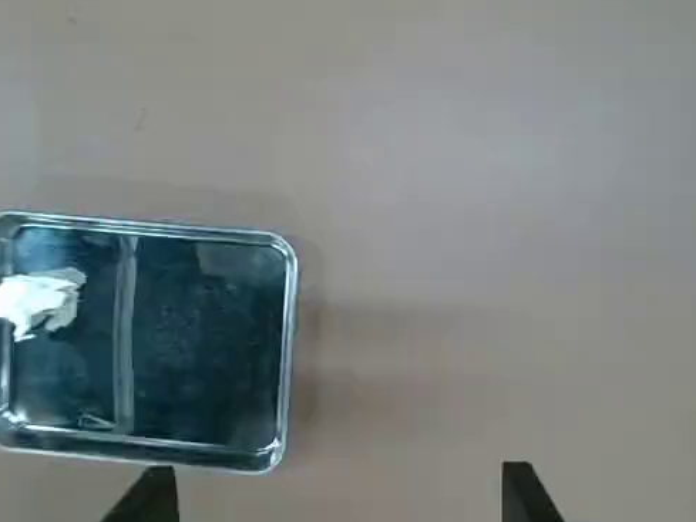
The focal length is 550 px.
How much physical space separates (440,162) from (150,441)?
1.115 feet

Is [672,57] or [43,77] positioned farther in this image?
[43,77]

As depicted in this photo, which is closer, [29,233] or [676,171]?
[676,171]

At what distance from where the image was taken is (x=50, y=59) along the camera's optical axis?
467mm

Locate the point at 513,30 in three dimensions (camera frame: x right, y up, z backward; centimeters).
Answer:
(13.0, 18.1, -42.9)

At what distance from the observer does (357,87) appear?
17.49 inches

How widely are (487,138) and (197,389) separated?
0.317m

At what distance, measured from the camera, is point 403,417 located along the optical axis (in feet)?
1.502

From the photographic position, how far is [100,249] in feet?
1.538

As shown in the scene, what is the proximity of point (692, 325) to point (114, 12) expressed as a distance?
1.751ft

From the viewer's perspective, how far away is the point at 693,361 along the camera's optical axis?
0.431 meters

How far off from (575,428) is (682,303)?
13.4cm

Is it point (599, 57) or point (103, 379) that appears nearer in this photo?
point (599, 57)

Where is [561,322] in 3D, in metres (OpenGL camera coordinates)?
(0.174, -0.050, -0.440)

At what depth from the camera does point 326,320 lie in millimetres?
459

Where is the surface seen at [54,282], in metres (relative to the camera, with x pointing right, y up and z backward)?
(-0.246, -0.018, -0.473)

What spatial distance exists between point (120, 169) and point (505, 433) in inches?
15.31

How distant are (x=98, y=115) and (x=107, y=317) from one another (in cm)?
16.8

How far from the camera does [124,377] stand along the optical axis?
47.5 cm

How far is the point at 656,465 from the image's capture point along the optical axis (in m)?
0.439

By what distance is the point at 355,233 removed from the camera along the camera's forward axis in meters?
0.452
